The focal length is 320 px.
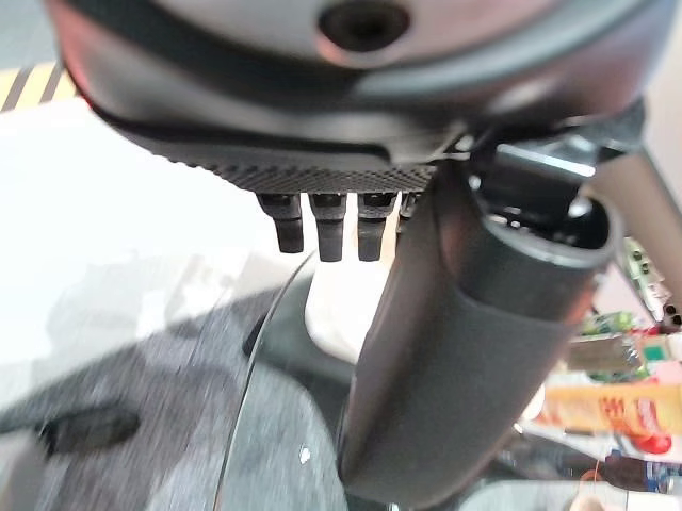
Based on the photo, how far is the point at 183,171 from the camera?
702mm

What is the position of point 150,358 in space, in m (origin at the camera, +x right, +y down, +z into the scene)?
(-0.374, 0.162, 0.585)

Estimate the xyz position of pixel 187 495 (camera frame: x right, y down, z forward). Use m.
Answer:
(-0.291, 0.387, 0.549)

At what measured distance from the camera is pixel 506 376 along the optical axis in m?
0.06

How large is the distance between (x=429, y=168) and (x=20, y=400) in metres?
0.71

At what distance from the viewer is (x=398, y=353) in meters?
0.07

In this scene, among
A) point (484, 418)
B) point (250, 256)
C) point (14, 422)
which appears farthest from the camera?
point (250, 256)

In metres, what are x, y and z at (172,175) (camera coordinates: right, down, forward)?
(-0.394, -0.199, 0.686)

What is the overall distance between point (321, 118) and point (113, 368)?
677 millimetres

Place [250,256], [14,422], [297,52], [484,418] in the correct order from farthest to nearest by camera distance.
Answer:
1. [250,256]
2. [14,422]
3. [484,418]
4. [297,52]

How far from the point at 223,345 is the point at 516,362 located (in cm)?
67.7

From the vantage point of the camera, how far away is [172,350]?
604 millimetres

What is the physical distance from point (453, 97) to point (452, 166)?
0.01 meters

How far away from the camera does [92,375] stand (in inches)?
21.04

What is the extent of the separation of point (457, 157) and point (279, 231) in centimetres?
11.4

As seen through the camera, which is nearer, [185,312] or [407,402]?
[407,402]

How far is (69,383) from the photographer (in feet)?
1.70

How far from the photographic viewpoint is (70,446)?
19.37 inches

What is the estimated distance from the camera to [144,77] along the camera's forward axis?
0.05 meters

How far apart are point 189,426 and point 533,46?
0.70 m

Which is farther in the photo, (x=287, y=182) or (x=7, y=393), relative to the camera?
(x=7, y=393)

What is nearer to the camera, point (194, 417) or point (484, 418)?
point (484, 418)

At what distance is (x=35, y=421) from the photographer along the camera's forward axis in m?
0.48
